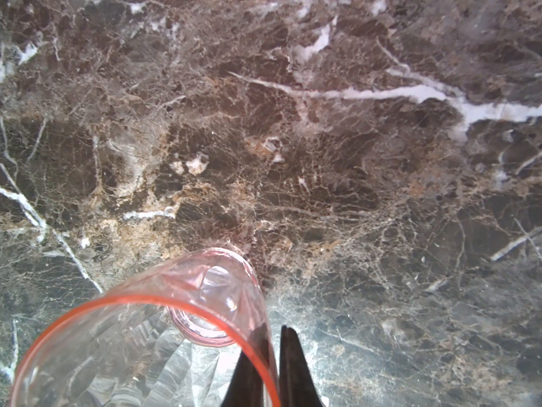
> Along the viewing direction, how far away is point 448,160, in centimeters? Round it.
14cm or so.
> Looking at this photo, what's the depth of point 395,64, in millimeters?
The depth is 140mm.
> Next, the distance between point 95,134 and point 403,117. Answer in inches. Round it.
Looks like 8in.
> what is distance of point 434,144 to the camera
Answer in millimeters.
Point 434,144 sits about 139mm away.
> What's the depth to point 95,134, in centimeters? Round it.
17cm from the camera.
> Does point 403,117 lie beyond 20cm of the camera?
No.
